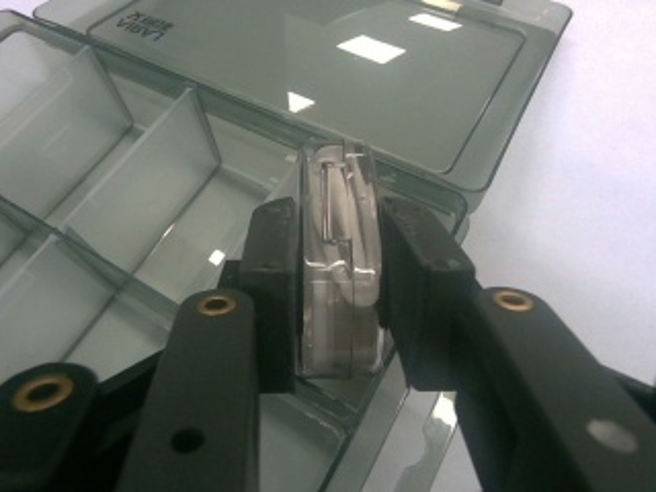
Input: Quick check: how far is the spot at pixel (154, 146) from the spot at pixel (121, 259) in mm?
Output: 42
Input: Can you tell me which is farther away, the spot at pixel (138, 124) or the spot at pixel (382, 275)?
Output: spot at pixel (138, 124)
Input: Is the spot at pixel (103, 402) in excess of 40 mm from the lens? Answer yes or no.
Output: Yes
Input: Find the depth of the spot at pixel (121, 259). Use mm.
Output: 153
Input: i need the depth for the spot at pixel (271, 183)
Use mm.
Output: 178
